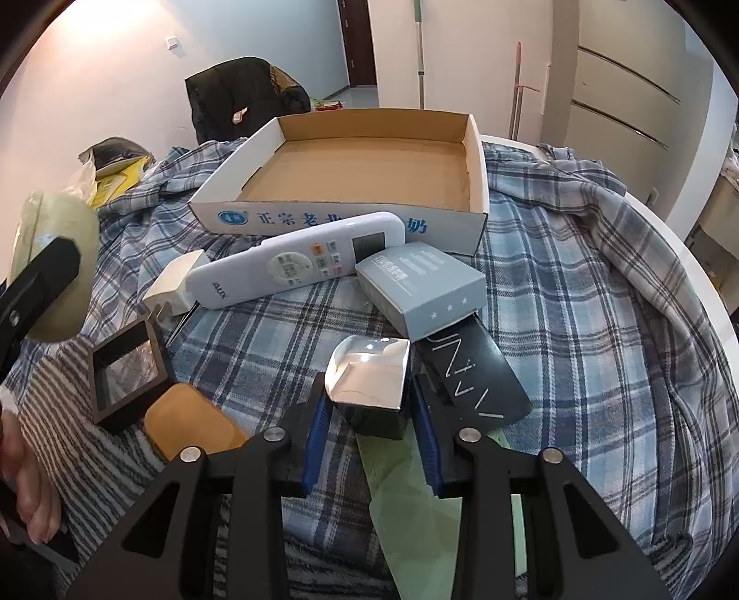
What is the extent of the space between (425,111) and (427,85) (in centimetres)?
135.0

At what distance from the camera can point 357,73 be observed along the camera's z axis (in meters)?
3.104

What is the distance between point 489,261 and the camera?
18.6 cm

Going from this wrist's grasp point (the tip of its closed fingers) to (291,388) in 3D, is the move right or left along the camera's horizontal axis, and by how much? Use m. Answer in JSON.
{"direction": "left", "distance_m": 0.043}

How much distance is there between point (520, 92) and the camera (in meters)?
0.856

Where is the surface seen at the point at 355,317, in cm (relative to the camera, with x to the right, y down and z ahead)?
(-0.8, 0.6, 17.0)

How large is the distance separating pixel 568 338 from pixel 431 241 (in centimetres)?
11.2

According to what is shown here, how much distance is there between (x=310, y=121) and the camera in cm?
29.0

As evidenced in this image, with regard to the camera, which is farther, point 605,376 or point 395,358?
point 605,376

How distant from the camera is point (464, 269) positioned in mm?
136

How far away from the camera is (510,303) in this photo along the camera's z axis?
0.536 feet

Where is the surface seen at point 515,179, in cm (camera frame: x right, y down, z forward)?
(14.2, -12.4, 22.7)

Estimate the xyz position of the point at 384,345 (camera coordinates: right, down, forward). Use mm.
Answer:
(6, 14, 104)

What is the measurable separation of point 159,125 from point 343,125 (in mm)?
1830

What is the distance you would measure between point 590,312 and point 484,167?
13.0 cm

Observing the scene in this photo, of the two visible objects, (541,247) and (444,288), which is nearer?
(444,288)

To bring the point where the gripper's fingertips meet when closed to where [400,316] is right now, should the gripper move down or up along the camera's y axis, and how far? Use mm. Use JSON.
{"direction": "up", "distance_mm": 33}

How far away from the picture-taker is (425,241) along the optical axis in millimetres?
186

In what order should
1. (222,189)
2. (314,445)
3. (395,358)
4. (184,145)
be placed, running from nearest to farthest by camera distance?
(314,445) < (395,358) < (222,189) < (184,145)

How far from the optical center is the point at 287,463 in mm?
67

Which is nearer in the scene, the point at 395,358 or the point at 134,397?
the point at 395,358

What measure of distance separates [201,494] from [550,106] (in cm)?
163.3

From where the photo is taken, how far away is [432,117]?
10.15 inches

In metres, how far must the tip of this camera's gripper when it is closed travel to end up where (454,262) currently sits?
0.076

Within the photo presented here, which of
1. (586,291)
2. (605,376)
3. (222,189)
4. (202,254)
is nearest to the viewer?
(605,376)

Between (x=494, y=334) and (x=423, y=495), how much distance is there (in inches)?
3.81

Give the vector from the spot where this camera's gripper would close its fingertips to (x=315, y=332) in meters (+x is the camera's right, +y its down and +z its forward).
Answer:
(-0.032, -0.022, 0.037)
